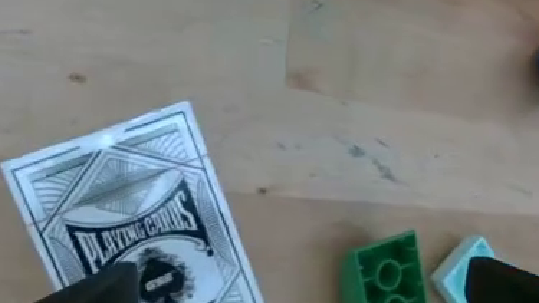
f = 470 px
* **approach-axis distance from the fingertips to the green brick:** 0.076 m.
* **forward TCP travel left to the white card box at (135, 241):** 0.049 m.
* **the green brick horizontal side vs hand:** Right.
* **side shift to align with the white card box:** 0.052 m to the left.
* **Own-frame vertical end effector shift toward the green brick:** Down.
